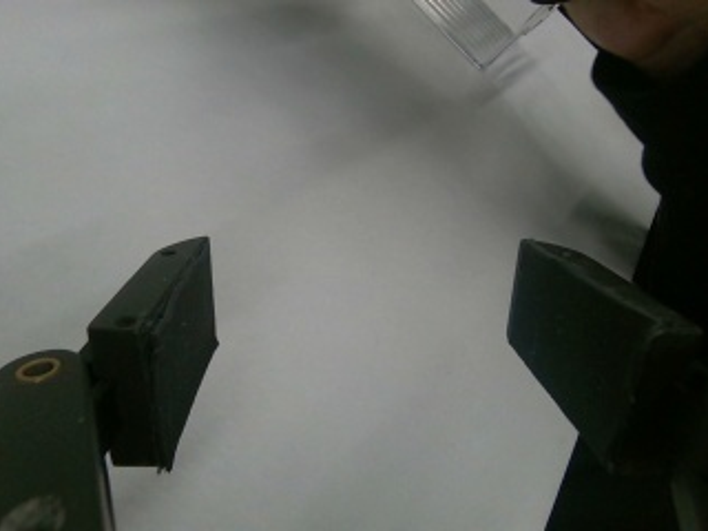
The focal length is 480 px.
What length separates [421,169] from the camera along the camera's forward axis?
26.3 centimetres

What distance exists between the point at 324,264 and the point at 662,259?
24.5cm

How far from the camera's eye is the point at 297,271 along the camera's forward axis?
0.189 m

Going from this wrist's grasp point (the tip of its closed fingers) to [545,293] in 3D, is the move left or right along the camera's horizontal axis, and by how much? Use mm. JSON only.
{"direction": "right", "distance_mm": 36}

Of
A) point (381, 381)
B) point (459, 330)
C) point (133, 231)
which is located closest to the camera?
point (133, 231)

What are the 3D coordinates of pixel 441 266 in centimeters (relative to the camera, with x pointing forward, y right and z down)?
(23.6, 4.2, 0.1)

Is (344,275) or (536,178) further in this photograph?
(536,178)

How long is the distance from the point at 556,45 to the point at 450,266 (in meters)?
0.323

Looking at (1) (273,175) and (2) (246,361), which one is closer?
(2) (246,361)

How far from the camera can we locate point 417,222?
0.791 ft

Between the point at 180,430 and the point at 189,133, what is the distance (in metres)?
0.142

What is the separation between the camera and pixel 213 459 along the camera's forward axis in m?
0.142

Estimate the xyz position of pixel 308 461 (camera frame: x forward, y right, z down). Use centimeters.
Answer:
(15.8, -1.5, 6.5)

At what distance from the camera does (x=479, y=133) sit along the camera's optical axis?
0.312 m

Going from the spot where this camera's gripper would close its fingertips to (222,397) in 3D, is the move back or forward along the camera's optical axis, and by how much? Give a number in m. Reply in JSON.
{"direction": "forward", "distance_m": 0.040}

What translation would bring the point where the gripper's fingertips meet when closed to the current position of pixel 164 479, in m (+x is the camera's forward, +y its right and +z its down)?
(0.020, -0.054, 0.059)

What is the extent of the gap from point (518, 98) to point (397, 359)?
0.256 m

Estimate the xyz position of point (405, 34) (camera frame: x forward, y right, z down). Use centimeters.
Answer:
(32.1, 3.4, -15.3)

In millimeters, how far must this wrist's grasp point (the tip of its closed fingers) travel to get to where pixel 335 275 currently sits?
87

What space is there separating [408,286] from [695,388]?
0.149 metres

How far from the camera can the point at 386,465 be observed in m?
0.172

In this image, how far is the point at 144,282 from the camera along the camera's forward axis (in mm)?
80

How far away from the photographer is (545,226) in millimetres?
304

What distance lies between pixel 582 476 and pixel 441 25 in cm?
29.9

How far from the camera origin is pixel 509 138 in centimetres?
33.1

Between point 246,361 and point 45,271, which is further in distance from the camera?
point 246,361

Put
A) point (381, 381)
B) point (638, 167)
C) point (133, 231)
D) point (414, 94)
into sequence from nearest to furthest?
point (133, 231) → point (381, 381) → point (414, 94) → point (638, 167)
